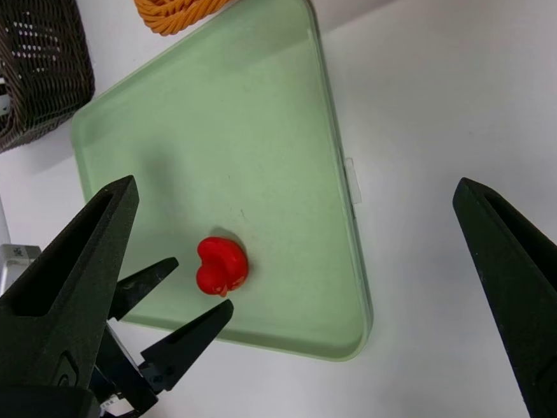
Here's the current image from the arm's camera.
The green tray at <230, 124> appears at a camera distance of 13 in.
Comparing how far the red duck at <222, 266> and the table at <484, 105> are from the camera, the farther is the red duck.
From the table at <484, 105> to the green tray at <230, 124> it is 7 in.
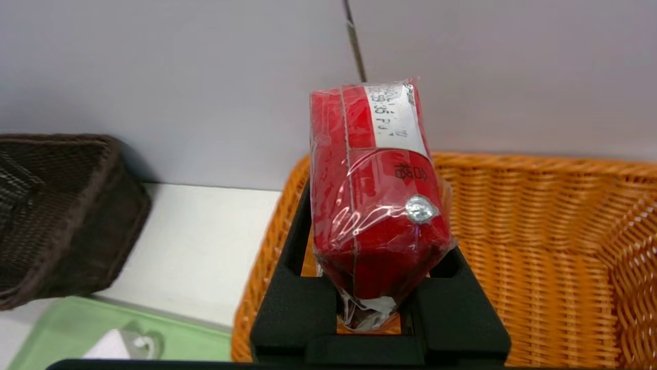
The orange-tan basket at <539, 246> appears at a camera distance of 11 in.
Comparing how far point <43, 86> and point <359, 46> are from the camera, the farther is point <43, 86>.
From point <200, 86> to the orange-tan basket at <539, 246> it is 13 in.
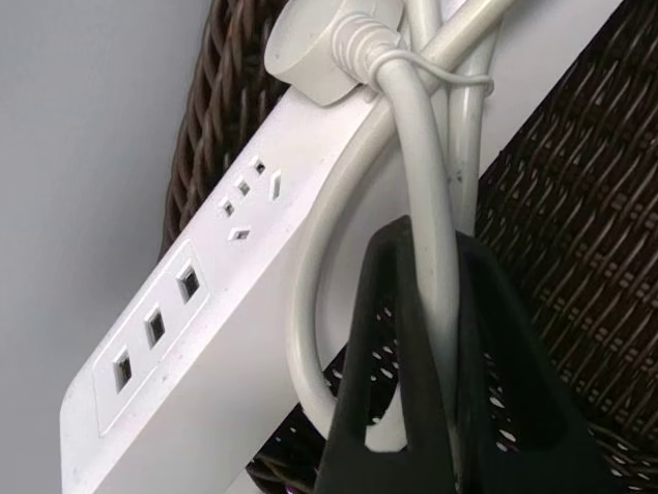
Point <296, 485> appears at a camera distance of 8 in.
Comparing how far point <606, 38> and the power strip at <183, 347> are from the camera, the farther is point <606, 38>.
From the power strip at <183, 347> to point <296, 485> it is 2 in.
